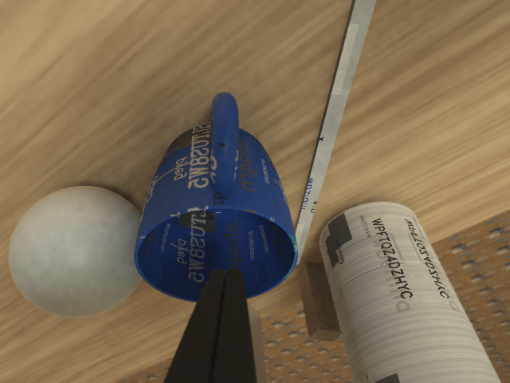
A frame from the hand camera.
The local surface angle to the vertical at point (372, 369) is 0 degrees.
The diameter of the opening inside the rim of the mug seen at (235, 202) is 67mm.
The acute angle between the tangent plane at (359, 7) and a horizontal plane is 0 degrees.
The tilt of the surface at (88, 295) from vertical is 67 degrees.
